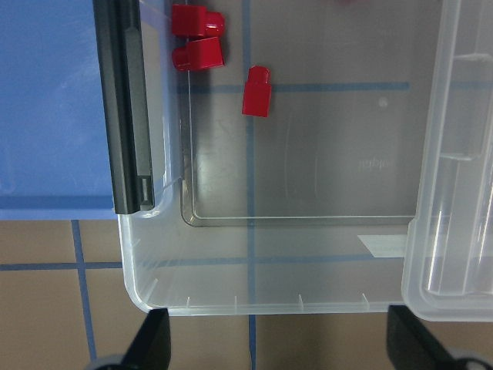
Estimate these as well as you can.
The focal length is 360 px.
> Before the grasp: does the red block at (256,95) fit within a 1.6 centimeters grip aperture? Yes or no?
no
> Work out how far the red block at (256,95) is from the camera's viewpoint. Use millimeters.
416
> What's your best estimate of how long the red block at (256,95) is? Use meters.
0.057
